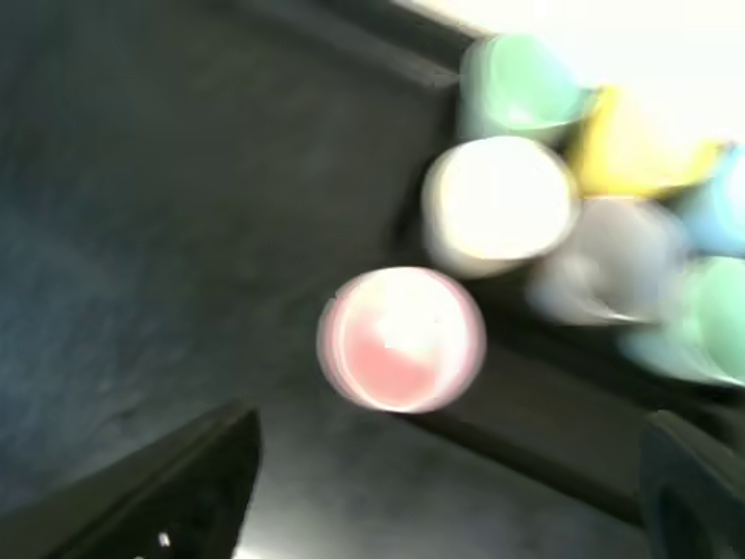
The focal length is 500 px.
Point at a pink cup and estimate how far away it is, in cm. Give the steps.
Location: (401, 339)
Endpoints: (401, 267), (401, 412)
Size in pixels = 412 - 267 = 145 px
Real size ≈ 7.7 cm
Depth = focal length · real size / size in pixels = 500 · 7.7 / 145 = 26.6 cm
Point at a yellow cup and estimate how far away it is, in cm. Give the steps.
Location: (643, 156)
Endpoints: (582, 131), (688, 185)
Size in pixels = √((688 - 582)² + (185 - 131)²) = 119 px
Real size ≈ 7.9 cm
Depth = focal length · real size / size in pixels = 500 · 7.9 / 119 = 33.2 cm
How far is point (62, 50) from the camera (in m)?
0.381
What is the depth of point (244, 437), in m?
0.087
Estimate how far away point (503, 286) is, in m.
0.359
